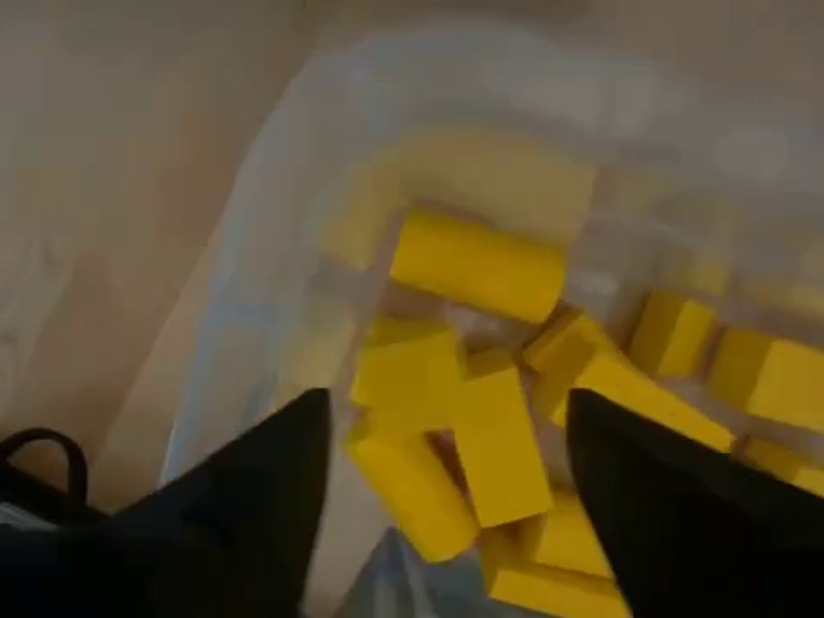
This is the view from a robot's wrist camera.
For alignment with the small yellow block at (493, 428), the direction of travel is right.
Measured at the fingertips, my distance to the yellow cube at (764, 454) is 0.181 metres.
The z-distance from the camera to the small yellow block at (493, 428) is 0.207 metres.
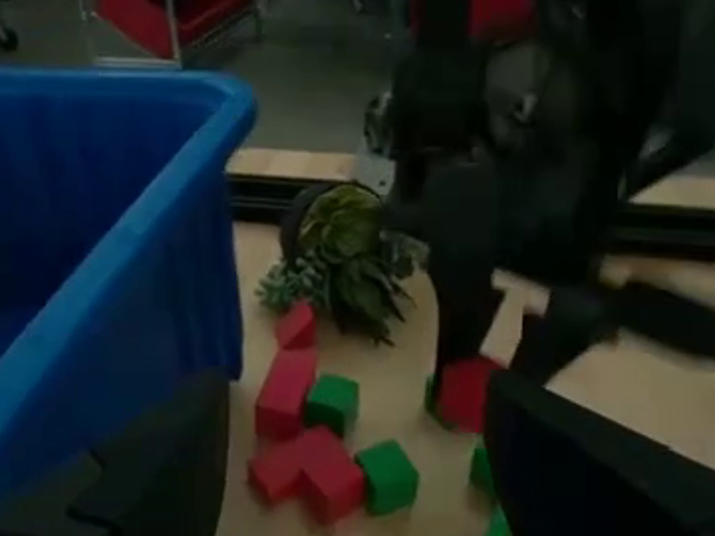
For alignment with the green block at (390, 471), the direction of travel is right.
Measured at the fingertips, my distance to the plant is 0.424 metres.
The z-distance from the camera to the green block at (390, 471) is 0.394 metres.
